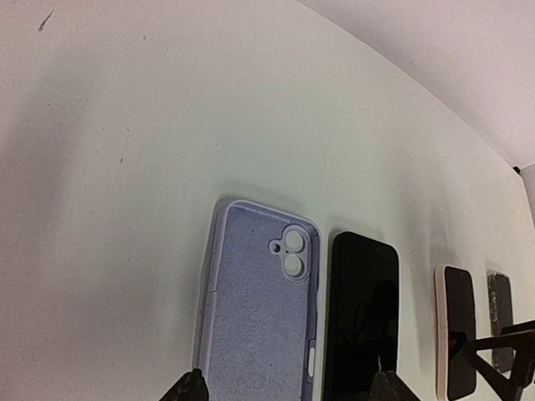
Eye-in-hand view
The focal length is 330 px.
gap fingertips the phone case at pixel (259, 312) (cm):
10.6
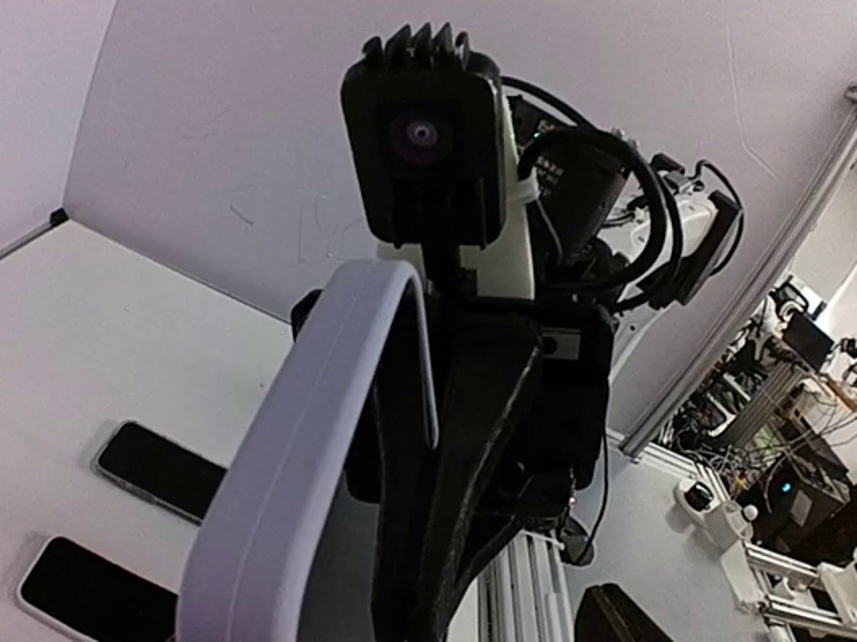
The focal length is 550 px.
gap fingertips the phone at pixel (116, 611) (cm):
37.9
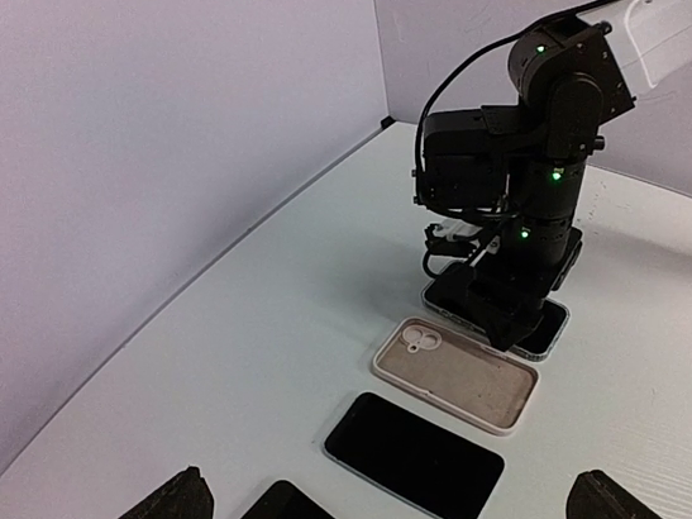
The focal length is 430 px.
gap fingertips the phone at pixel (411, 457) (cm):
26.4
